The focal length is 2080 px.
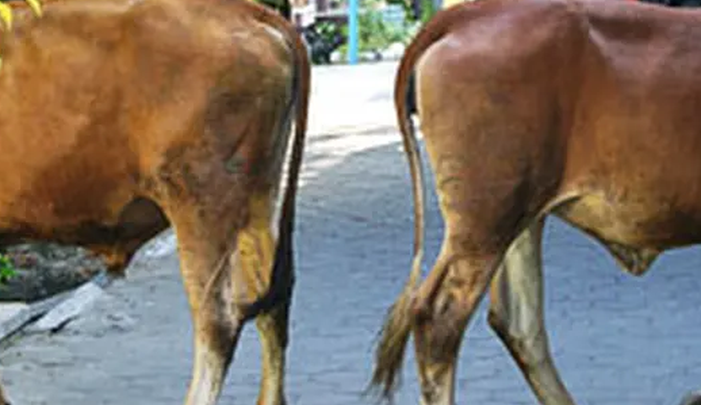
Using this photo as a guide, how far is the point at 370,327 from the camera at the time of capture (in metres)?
9.98

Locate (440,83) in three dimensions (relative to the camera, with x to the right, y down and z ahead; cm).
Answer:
(29, -39, 675)

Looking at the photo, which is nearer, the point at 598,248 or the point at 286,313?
the point at 286,313

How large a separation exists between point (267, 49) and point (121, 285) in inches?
169

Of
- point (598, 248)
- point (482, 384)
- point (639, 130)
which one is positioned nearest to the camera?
point (639, 130)

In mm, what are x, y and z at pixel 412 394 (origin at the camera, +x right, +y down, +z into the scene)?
(246, 771, 8416)

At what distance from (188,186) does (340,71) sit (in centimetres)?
2295

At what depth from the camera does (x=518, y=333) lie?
7.19 m

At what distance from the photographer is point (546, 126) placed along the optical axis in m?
6.69

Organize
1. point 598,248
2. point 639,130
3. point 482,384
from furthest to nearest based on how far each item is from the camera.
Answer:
point 598,248 → point 482,384 → point 639,130

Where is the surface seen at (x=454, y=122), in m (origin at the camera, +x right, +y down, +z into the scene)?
(0.33, -0.26, 6.71)

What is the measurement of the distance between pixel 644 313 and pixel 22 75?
3924 mm

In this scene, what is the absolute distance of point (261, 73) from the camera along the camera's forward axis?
7224mm

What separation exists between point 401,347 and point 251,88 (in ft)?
3.47

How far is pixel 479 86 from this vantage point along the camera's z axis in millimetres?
6680

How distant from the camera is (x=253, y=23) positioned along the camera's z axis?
7.33 m

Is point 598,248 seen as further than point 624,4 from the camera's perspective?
Yes

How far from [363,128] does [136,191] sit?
12619 mm

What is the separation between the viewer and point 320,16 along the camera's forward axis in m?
37.3

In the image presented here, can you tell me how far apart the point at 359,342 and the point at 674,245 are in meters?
2.88

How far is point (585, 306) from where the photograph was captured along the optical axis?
10.3 meters

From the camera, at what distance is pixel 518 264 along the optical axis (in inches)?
283

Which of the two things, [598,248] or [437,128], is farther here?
[598,248]
